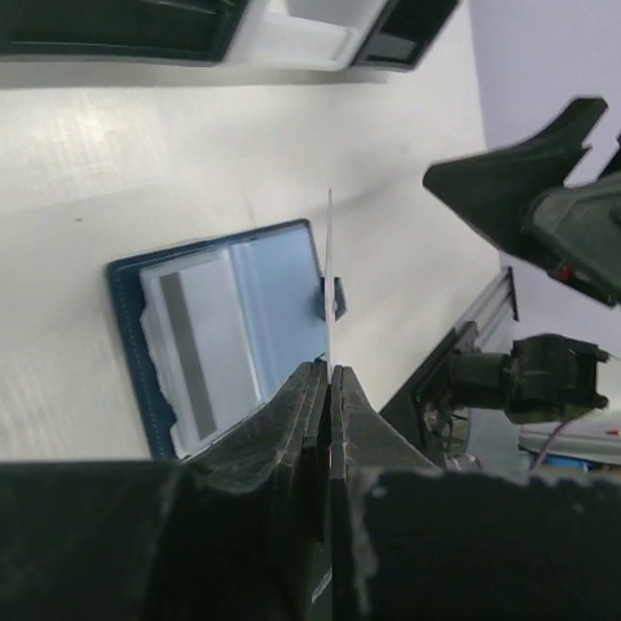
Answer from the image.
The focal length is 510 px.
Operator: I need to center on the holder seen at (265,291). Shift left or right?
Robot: Left.
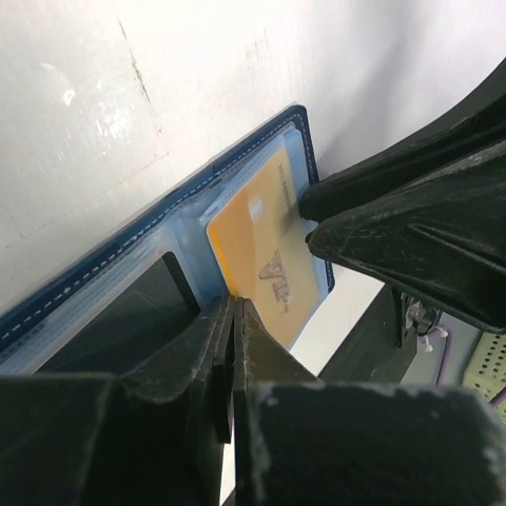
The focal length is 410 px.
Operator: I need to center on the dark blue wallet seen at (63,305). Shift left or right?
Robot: Left.
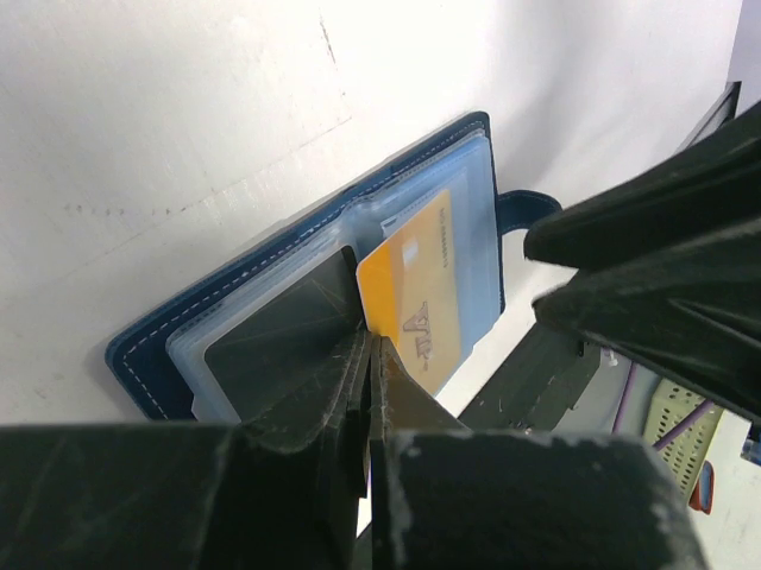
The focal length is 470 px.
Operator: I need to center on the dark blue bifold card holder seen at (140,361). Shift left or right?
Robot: Left.
